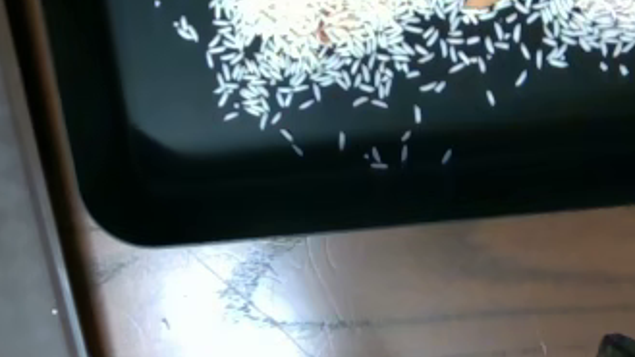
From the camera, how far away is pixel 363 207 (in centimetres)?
24.3

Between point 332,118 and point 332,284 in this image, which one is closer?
point 332,118

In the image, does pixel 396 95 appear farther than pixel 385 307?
No

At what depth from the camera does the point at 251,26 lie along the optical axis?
238 millimetres

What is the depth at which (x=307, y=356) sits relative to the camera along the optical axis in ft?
0.930

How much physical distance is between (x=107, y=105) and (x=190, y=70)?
0.035 meters

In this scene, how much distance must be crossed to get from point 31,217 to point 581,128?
0.229 metres

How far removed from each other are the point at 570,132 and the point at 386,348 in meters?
0.120

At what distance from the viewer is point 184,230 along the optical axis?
237 millimetres

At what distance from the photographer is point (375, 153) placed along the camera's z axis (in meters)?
0.255

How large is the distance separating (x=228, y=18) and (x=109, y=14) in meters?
0.046

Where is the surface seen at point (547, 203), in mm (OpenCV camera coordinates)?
(81, 9, 229)

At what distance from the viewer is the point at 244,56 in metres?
0.241

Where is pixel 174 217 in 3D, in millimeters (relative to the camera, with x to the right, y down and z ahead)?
(-57, 15, 245)

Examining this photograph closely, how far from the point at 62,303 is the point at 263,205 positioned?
10.4 centimetres

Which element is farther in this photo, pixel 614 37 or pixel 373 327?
pixel 373 327

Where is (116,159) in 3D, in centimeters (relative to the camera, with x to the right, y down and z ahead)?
(-8.0, -0.8, 24.4)

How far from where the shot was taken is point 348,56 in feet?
0.793

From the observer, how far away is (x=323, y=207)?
0.246m

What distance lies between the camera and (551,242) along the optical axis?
10.64 inches

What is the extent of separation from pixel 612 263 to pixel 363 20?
147 mm
